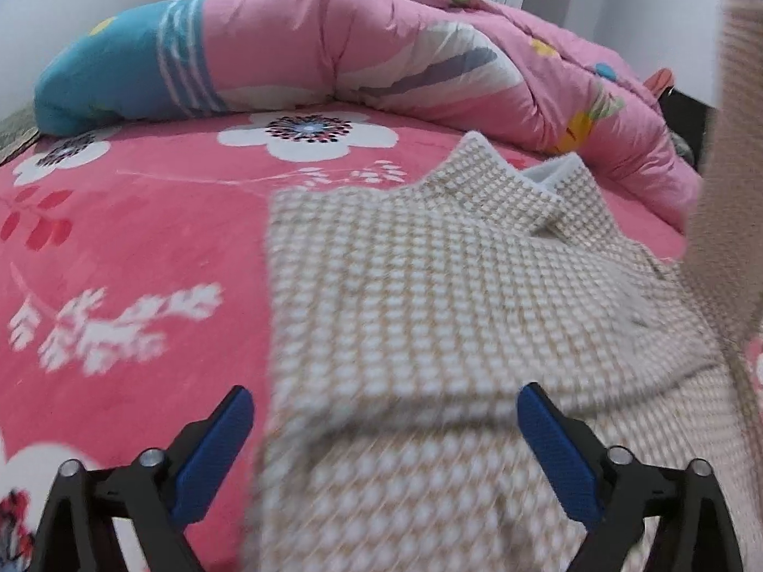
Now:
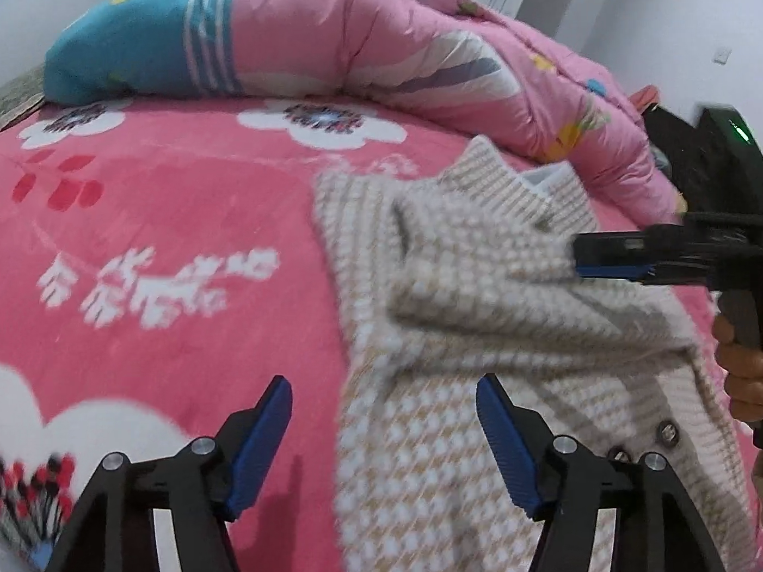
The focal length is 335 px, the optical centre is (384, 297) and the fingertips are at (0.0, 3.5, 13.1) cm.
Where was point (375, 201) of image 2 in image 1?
[330, 221]
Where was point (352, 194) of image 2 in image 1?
[306, 214]
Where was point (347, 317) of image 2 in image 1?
[274, 366]
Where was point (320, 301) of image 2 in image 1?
[257, 345]
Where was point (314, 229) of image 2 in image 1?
[262, 259]
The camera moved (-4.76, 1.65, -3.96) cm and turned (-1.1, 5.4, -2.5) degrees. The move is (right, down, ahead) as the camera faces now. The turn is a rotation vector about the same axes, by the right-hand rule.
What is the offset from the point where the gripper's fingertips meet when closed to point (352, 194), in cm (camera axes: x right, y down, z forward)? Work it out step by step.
Same point in image 1: (306, 214)
Lens distortion: small
Without the rotation = (306, 214) rotated by (1.1, -5.4, 2.5) degrees = (275, 201)
Shift in x = 275 − 352 = -77 px
Pixels from centre = 275 − 384 = -109 px
Depth = (focal length × move right − pixels from centre × move ahead) ÷ shift = (335 × (-4.76) − (-109) × (-3.96)) ÷ (-77) = (-1594.6 − 431.64) ÷ (-77) = -2026.24 ÷ (-77) = 26.3 cm
Right of the camera ≈ -2.6 cm
Down from the camera ≈ -8.4 cm
Offset = (right, down, depth) − fingertips = (-2.6, -8.4, 26.3) − (0.0, 3.5, 13.1) = (-2.6, -11.9, 13.2) cm
Would closing now pinch that exact spot? no
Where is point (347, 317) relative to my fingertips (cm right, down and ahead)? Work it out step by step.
Same point in image 1: (274, 366)
Lens distortion: small
Without the rotation = (274, 366) rotated by (1.1, -5.4, 2.5) degrees = (235, 356)
Shift in x = 235 − 347 = -112 px
Pixels from centre = 235 − 384 = -149 px
Depth = (focal length × move right − pixels from centre × move ahead) ÷ shift = (335 × (-4.76) − (-149) × (-3.96)) ÷ (-112) = (-1594.6 − 590.04) ÷ (-112) = -2184.64 ÷ (-112) = 19.5 cm
Right of the camera = (x − centre x) × depth ÷ focal length = (347 − 384) × 19.5 ÷ 335 = -2.2 cm
Down from the camera = (y − centre y) × depth ÷ focal length = (317 − 297) × 19.5 ÷ 335 = 1.2 cm
Offset = (right, down, depth) − fingertips = (-2.2, 1.2, 19.5) − (0.0, 3.5, 13.1) = (-2.2, -2.3, 6.4) cm
Would closing now pinch that exact spot? no
